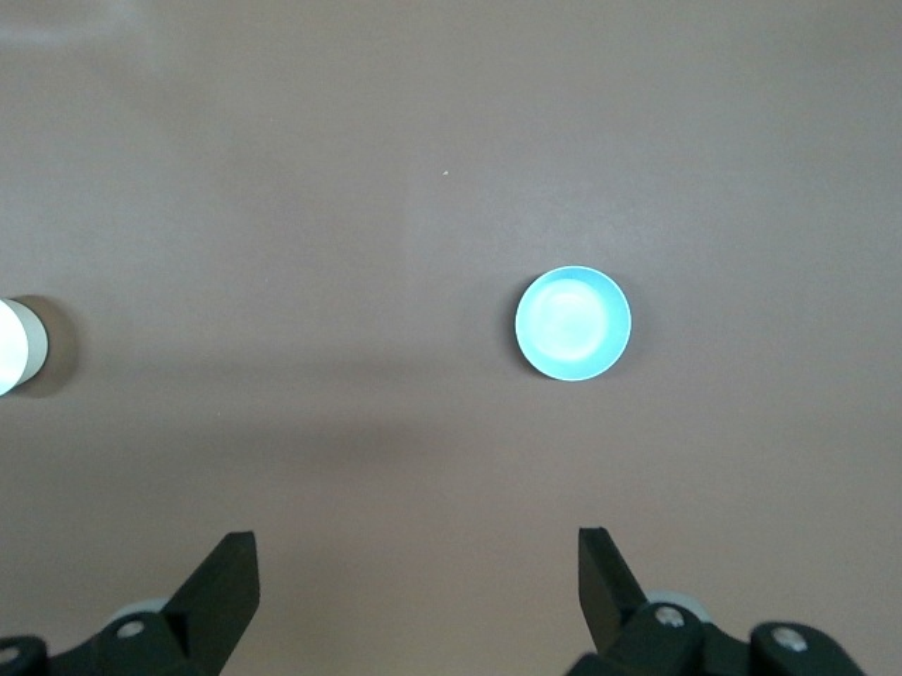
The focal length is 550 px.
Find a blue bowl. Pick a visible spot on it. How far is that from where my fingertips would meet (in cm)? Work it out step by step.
Where the fingertips would meet: pixel (418, 538), depth ≈ 16.4 cm
Blue bowl: pixel (572, 324), depth ≈ 60.9 cm
Ahead = object depth - fingertip depth = 60.9 - 16.4 = 44.5 cm
Right of the fingertips ≈ 14.3 cm
Down from the fingertips ≈ -7.7 cm
Distance = sqrt(ahead^2 + right^2 + down^2) = sqrt(44.5^2 + 14.3^2 + (-7.7)^2) = 47.4 cm
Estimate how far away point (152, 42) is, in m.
0.598
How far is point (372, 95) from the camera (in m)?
0.595
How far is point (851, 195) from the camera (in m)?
0.588
